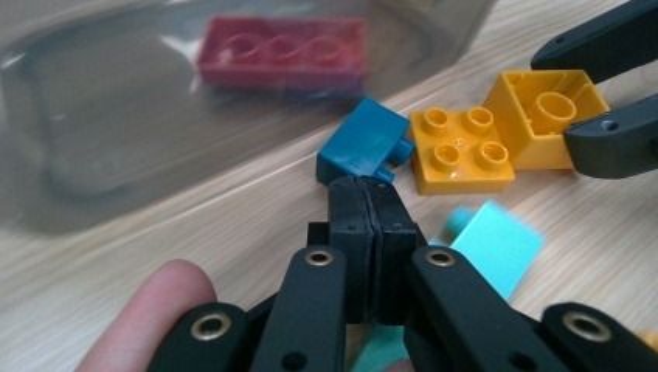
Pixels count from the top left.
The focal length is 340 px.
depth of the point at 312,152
129 millimeters from the camera.
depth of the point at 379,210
79 millimeters from the camera.
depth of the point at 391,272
73 millimeters from the camera.
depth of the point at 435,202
120 millimeters from the camera.
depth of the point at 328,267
63 millimeters from the camera.
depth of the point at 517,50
166 millimeters from the camera.
